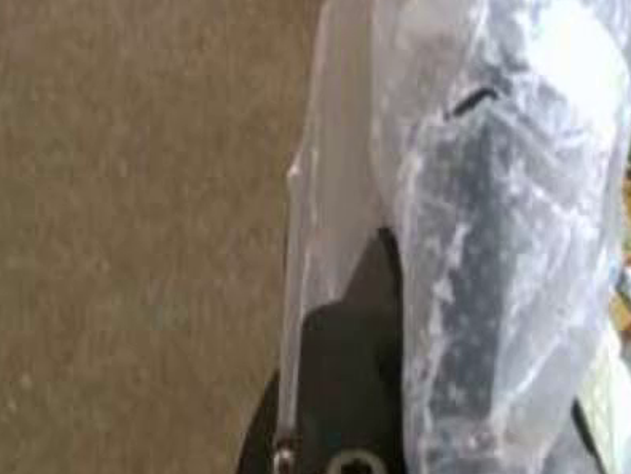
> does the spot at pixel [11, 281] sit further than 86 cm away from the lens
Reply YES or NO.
NO
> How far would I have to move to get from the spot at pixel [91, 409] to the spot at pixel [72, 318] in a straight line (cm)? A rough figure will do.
5
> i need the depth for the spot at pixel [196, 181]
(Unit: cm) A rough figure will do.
55
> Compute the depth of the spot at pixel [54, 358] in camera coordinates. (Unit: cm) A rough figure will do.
47
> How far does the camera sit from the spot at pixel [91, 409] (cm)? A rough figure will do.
46
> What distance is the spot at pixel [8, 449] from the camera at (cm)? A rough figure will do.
44
